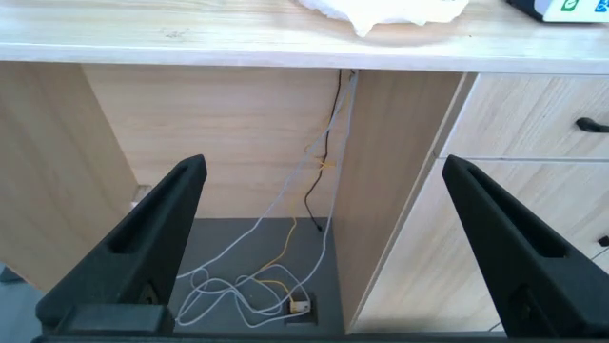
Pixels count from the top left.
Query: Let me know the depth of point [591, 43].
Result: approx. 14.7 inches
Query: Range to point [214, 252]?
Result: approx. 47.5 inches
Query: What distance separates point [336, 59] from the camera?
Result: approx. 13.6 inches
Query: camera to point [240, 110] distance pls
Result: approx. 37.2 inches
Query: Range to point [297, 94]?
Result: approx. 35.8 inches
